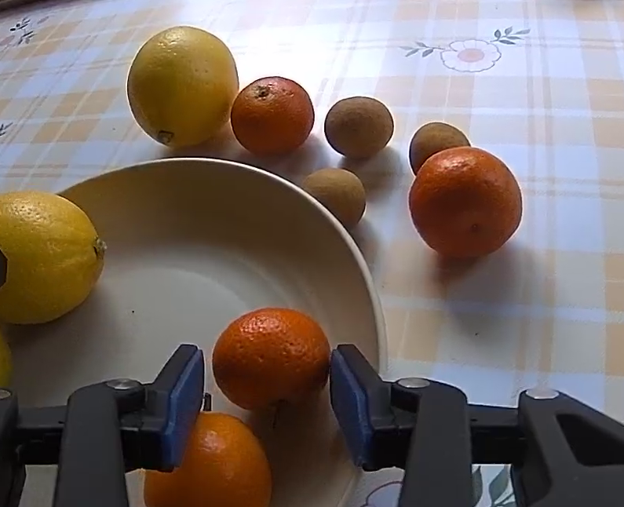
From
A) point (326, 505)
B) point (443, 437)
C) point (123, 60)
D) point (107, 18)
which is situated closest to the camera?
point (443, 437)

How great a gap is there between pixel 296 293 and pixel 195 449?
0.088m

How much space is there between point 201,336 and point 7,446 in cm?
13.3

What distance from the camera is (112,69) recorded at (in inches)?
14.24

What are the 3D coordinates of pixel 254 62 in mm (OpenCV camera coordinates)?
(-32, -109, 322)

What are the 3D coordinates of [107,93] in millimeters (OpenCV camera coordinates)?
(-127, -99, 342)

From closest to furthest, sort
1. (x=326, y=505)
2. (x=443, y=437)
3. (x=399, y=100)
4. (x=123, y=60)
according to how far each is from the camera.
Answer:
(x=443, y=437)
(x=326, y=505)
(x=399, y=100)
(x=123, y=60)

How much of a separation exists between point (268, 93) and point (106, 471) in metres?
0.205

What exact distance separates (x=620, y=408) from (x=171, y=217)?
0.608ft

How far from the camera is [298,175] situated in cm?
25.6

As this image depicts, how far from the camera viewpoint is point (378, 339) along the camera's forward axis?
0.493ft

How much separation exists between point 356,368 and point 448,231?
0.087 metres

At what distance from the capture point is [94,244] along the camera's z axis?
21.4cm

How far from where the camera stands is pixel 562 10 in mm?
290

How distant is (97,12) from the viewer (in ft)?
1.429

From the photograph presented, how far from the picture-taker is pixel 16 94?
14.91 inches

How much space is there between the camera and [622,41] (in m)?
0.263

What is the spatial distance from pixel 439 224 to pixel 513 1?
0.190 m

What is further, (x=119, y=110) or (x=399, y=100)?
(x=119, y=110)

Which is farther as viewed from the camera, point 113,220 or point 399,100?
point 399,100

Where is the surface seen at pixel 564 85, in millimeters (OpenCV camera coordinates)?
(121, -77, 252)

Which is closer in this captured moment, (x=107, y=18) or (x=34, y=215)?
(x=34, y=215)

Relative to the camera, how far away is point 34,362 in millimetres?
219
